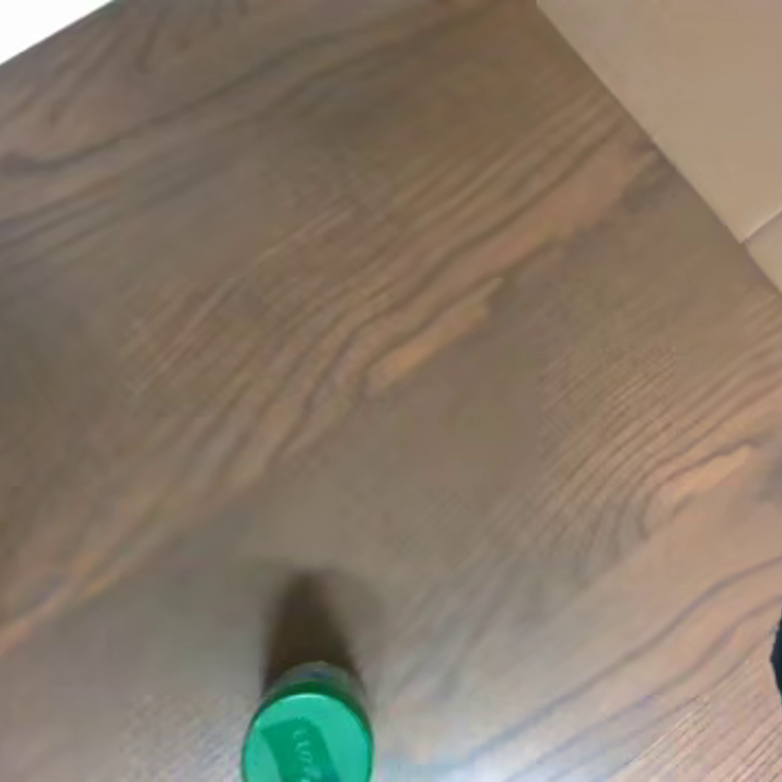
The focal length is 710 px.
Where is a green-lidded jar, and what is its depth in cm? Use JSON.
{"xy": [307, 746], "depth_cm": 34.9}
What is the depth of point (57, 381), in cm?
46.2
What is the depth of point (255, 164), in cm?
49.7
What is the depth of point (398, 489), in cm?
45.8
